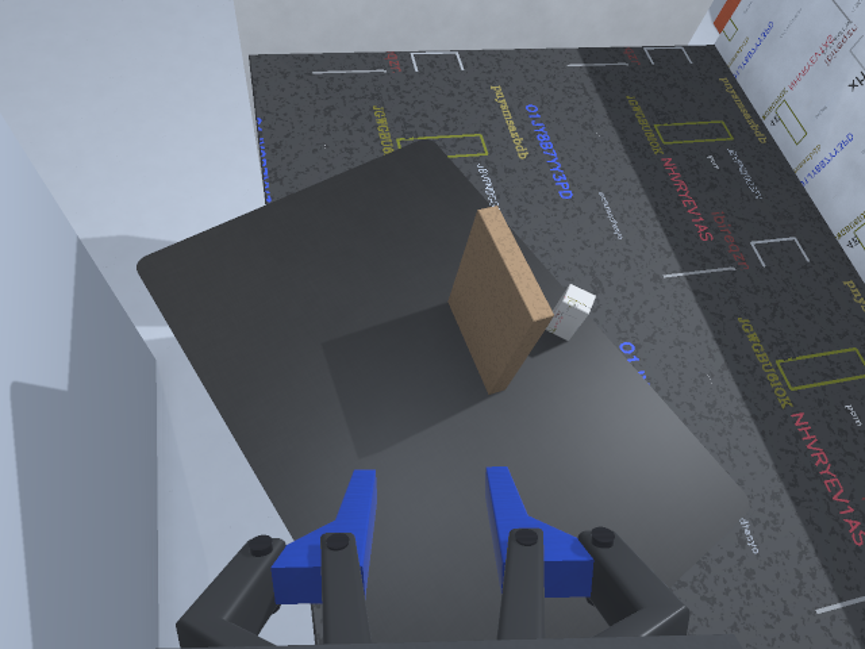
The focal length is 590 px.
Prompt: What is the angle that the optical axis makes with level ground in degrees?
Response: 61

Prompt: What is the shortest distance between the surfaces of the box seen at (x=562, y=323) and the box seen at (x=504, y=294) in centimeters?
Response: 6.8

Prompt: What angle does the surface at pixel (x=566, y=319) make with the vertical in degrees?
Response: 0

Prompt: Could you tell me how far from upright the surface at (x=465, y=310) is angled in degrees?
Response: 0

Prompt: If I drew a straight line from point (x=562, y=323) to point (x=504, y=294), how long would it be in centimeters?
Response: 14.0

